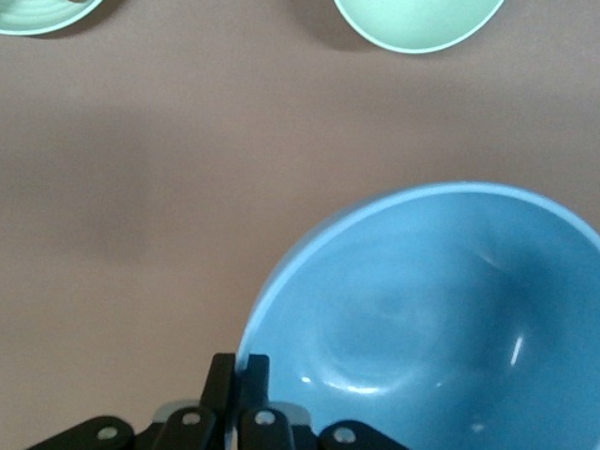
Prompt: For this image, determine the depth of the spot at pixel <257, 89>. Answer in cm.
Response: 40.0 centimetres.

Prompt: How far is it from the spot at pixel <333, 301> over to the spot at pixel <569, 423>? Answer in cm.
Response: 9.2 centimetres.

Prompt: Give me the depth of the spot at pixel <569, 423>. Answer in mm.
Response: 174 millimetres.

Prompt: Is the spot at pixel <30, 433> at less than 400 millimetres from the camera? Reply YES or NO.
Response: NO.

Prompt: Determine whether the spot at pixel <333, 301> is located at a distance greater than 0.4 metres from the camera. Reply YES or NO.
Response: NO.

